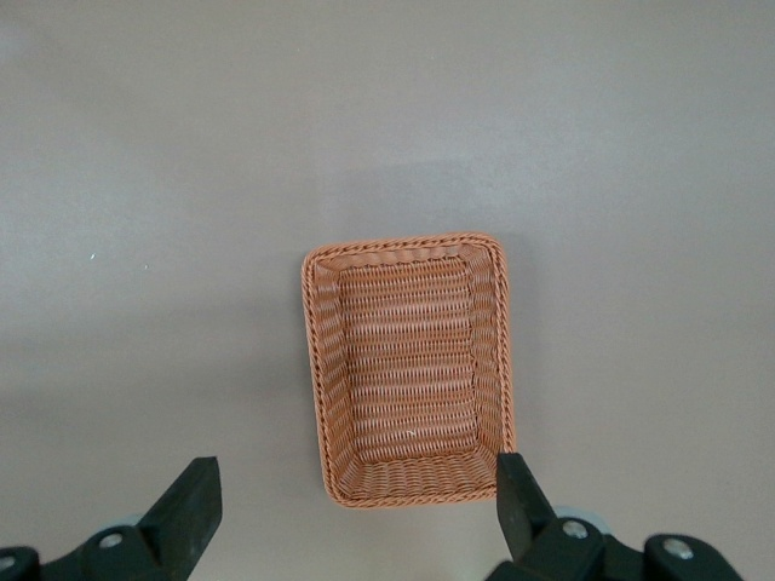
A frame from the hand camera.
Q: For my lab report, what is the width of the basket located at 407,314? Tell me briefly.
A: About 24.2 cm across.
